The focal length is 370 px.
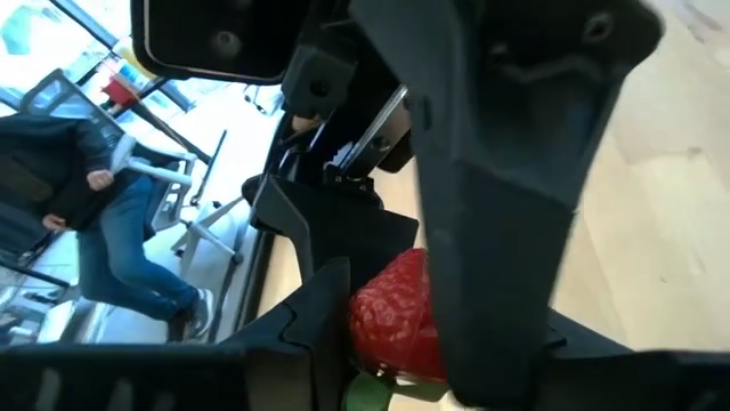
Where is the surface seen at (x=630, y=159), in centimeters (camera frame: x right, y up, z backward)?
(22.5, 4.3, -31.5)

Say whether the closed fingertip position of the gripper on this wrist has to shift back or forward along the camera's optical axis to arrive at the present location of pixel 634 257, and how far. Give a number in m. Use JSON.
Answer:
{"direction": "forward", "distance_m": 0.164}

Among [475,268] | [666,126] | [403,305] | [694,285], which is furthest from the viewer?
[666,126]

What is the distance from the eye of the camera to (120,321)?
231.8 centimetres

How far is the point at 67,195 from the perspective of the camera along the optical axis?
1.730 meters

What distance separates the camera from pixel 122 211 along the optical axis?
5.682ft

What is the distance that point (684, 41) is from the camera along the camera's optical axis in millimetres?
348

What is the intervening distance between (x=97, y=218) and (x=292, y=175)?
207.0cm

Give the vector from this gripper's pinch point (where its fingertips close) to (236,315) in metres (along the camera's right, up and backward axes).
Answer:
(-0.174, -0.113, -0.349)

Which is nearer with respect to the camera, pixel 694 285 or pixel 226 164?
pixel 694 285

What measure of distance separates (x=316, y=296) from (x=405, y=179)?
15.06 inches

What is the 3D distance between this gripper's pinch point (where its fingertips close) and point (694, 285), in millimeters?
250

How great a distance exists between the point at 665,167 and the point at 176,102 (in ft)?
12.836

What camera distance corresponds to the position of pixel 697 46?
338 mm

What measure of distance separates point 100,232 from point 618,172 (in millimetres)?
2137

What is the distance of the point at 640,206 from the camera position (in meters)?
0.290

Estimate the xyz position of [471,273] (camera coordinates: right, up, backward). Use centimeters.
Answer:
(1.5, -1.0, -5.5)

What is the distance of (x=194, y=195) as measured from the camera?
2510 millimetres

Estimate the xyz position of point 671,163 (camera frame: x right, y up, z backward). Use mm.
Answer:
(244, 37, -295)

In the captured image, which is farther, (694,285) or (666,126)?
(666,126)

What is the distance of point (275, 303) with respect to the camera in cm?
45.6

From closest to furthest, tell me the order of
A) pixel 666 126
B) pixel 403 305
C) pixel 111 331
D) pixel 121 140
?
pixel 403 305 < pixel 666 126 < pixel 121 140 < pixel 111 331

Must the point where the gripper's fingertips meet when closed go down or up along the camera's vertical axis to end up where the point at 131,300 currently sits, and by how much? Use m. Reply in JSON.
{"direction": "down", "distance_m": 0.434}

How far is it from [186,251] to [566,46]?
7.798 ft

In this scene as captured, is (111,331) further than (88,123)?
Yes

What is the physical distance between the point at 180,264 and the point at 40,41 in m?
2.400

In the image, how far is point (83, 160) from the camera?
1.718m
